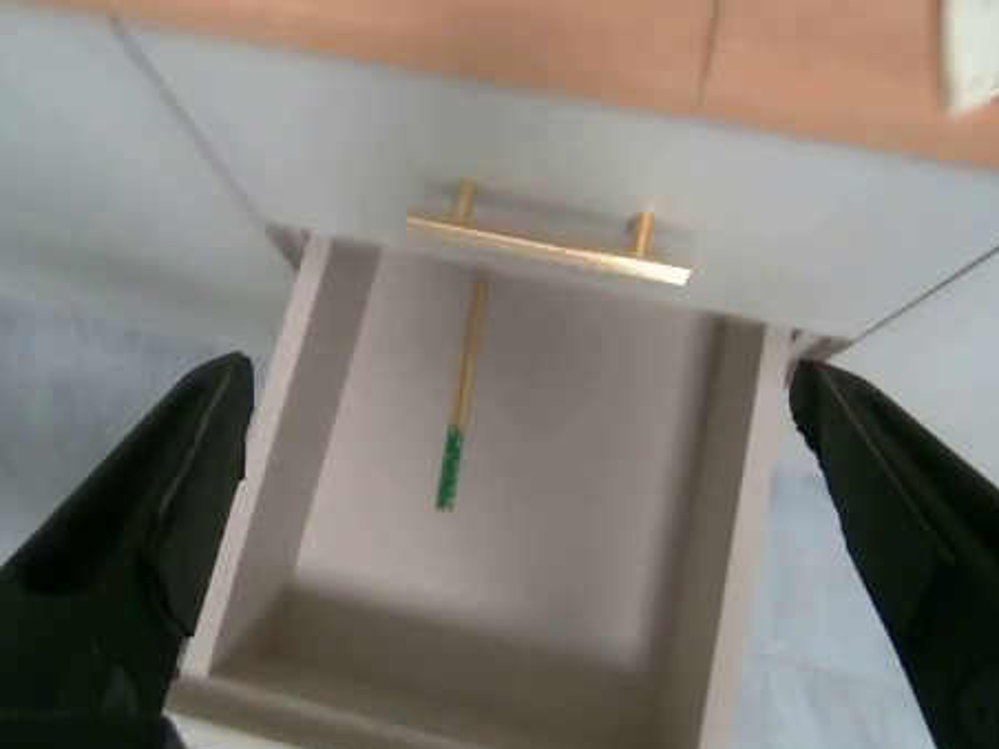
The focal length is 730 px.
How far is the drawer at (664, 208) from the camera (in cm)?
35.7
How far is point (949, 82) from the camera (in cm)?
22.7
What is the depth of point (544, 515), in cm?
60.8
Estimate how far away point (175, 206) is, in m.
0.482
